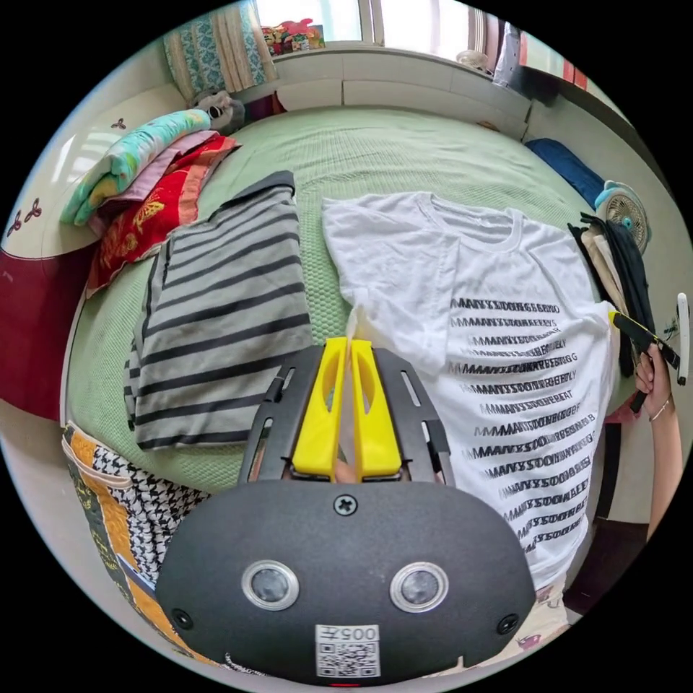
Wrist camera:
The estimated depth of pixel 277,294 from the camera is 0.238 m.
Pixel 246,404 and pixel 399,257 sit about 0.292 m from each other.
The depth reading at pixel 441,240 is 0.288 m.
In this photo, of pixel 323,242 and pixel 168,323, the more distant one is pixel 323,242.
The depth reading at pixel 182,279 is 0.247 m.
